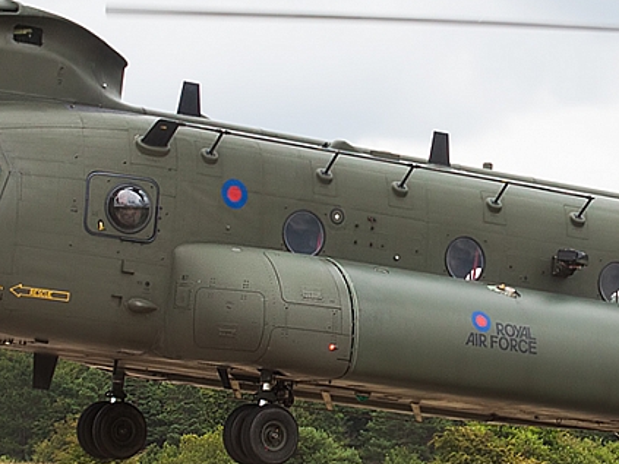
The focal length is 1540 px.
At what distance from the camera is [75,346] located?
15094 millimetres

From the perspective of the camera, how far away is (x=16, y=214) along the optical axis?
14644 millimetres

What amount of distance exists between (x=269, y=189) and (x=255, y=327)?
1.65 meters

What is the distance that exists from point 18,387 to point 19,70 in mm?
51744

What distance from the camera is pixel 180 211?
15.3 m

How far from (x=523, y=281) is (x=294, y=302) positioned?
3155 mm

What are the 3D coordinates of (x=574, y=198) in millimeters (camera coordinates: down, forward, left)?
(-391, 17651, -3060)

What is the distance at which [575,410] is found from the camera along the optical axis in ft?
53.9

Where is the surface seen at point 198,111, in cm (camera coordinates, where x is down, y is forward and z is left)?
(-125, 1627, 116)

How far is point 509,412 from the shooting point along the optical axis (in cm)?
1679

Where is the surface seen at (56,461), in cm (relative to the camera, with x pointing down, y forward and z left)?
(886, 5969, 974)

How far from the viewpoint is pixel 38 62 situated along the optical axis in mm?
15828

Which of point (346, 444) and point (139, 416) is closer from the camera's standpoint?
point (139, 416)

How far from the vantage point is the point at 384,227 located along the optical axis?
16260mm

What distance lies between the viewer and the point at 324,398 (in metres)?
16.7

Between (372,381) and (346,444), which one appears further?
(346,444)

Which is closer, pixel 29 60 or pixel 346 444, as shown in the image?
pixel 29 60

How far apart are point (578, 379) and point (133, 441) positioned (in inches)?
195

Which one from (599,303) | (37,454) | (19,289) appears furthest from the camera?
(37,454)

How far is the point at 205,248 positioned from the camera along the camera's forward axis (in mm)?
15238

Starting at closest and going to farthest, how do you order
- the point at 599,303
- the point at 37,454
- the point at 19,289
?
the point at 19,289
the point at 599,303
the point at 37,454

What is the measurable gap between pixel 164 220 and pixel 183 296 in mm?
801

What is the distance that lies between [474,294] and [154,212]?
11.5ft
